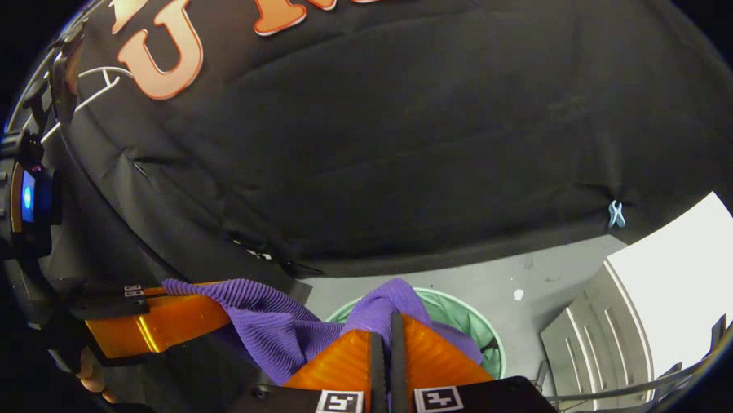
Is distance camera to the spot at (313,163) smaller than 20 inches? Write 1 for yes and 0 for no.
0
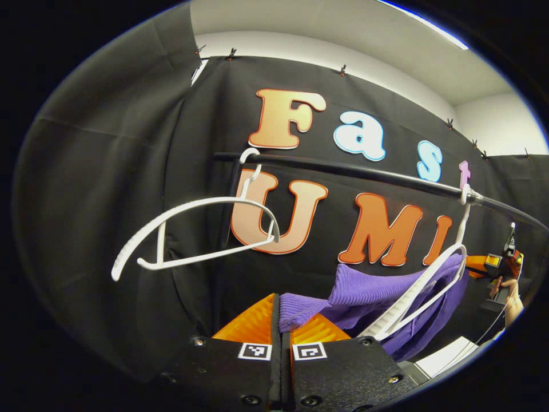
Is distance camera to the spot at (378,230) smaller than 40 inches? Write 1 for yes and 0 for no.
1
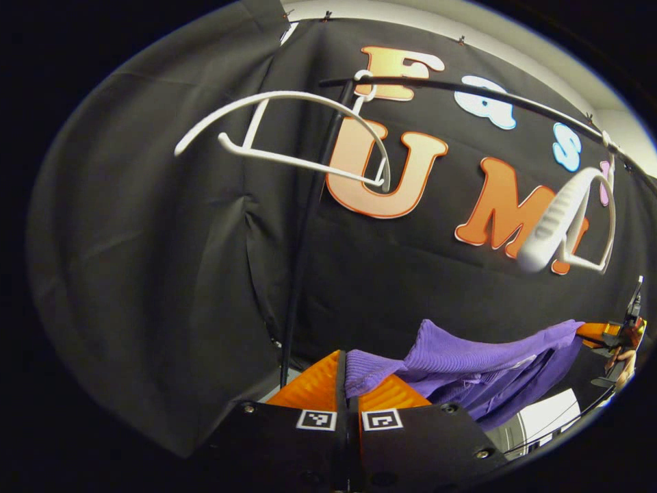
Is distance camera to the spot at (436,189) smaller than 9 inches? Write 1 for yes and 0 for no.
0
